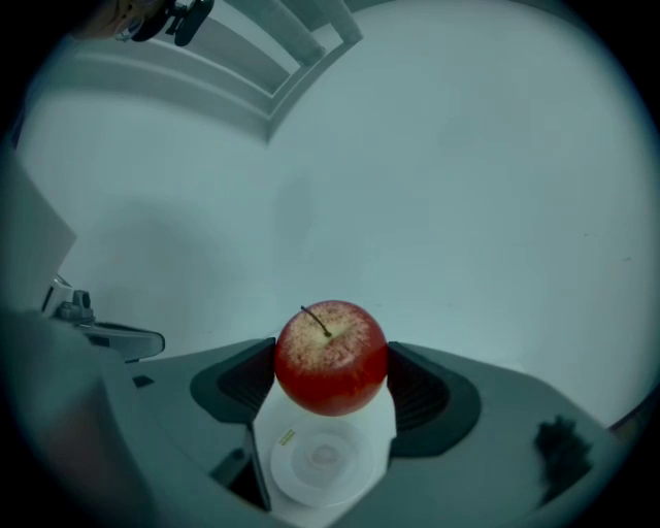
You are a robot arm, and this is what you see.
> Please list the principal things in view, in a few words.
Red apple, gripper jaws, round white object, pale surface, grey slatted object
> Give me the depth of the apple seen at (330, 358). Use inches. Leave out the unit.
2.8
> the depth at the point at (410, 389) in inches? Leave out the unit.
2.4
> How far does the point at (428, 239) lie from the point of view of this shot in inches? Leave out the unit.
12.3
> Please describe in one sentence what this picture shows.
A wide-angle view shows a gripper holding a red apple between its dark jaws, with a round white object beneath it and a pale surface in the background.
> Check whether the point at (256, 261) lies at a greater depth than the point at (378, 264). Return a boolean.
true
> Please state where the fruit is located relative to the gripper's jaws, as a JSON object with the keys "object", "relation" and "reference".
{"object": "apple", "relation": "between", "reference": "gripper jaws"}
